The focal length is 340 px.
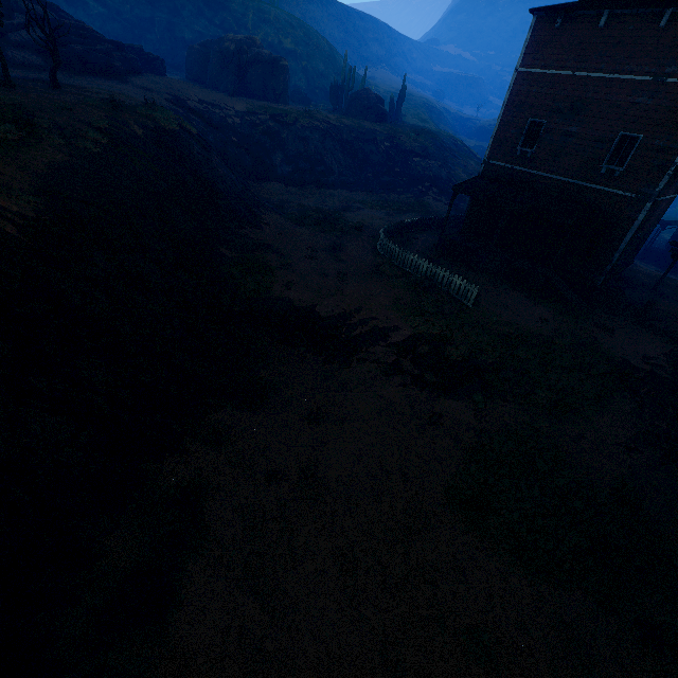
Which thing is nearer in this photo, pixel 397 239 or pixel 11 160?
pixel 11 160

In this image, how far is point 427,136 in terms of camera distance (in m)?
39.3

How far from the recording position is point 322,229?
21.5 m

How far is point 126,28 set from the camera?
47094 mm

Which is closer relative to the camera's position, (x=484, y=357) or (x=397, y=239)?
(x=484, y=357)

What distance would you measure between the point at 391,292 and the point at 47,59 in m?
28.8

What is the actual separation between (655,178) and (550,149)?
4502 mm

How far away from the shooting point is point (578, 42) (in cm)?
1471

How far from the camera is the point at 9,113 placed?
440 inches

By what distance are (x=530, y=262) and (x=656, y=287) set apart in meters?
9.39

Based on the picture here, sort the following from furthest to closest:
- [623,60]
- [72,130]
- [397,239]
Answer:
[397,239] → [623,60] → [72,130]

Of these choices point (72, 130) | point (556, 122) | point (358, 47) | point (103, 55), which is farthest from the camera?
point (358, 47)

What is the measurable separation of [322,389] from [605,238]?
49.6 ft

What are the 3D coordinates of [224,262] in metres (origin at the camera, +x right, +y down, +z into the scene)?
(-4.97, -3.32, 14.67)

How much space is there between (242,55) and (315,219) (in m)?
26.7

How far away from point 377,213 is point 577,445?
21390 mm

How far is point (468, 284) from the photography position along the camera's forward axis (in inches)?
611

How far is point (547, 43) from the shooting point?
50.8 feet

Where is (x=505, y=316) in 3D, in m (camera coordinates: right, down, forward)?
(7.60, -1.04, 15.44)

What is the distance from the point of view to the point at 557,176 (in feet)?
54.4

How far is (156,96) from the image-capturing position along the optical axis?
2467 centimetres

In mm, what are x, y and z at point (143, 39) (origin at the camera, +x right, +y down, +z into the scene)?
(-27225, -41685, 47219)

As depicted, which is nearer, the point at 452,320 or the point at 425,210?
the point at 452,320
